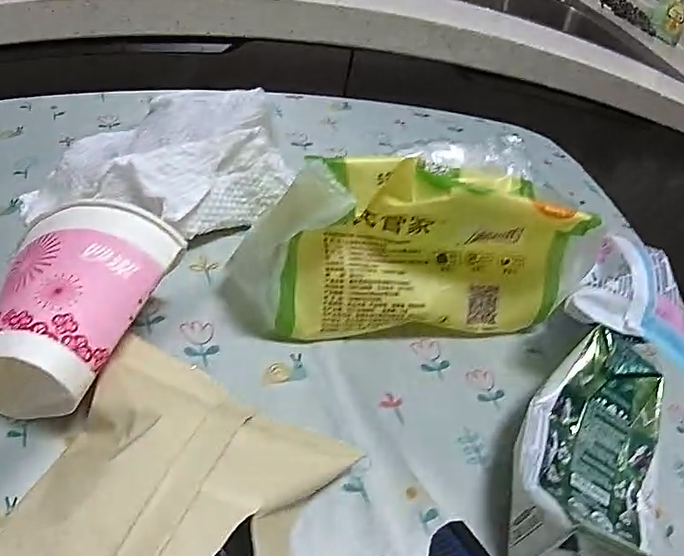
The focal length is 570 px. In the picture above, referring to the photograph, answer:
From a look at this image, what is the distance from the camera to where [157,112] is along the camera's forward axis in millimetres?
295

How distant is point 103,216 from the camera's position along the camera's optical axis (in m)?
0.22

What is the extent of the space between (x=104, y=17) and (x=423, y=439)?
41.0cm

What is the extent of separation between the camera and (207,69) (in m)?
0.48

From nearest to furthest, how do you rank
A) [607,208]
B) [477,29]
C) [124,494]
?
1. [124,494]
2. [607,208]
3. [477,29]

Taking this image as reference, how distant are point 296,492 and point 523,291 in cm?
16.7

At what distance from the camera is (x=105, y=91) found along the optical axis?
45.5 centimetres

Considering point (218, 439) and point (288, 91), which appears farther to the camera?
point (288, 91)

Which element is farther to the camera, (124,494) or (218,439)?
(218,439)

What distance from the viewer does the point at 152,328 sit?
24.7 centimetres

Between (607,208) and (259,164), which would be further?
(607,208)

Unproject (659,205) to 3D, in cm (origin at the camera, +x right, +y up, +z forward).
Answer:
(49.4, 12.6, 76.8)

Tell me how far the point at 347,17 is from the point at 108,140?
27.9cm

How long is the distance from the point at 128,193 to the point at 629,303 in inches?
9.96

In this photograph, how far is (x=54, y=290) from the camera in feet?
0.62

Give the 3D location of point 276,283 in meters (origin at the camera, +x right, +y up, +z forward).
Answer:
(-0.028, -0.003, 0.241)

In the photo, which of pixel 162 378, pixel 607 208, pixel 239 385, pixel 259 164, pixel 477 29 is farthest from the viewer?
pixel 477 29

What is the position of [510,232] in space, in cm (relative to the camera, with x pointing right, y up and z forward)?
(8.3, 2.4, 26.7)

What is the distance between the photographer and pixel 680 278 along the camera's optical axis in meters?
0.92

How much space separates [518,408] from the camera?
263 millimetres

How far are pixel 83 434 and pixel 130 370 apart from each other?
0.103ft

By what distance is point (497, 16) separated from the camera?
0.59 metres

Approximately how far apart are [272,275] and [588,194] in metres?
0.33
